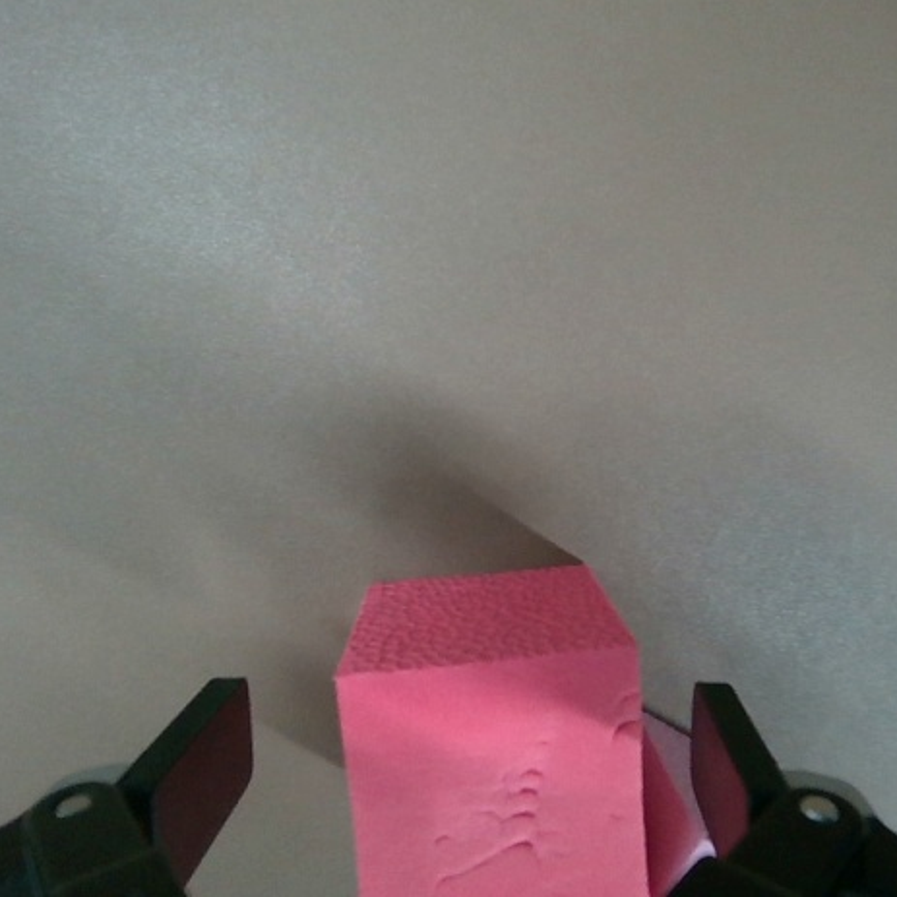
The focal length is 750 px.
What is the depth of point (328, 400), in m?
0.199
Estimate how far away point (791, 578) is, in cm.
21.5
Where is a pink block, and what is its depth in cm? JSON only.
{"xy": [493, 684], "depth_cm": 15.0}
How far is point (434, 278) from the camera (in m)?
0.198
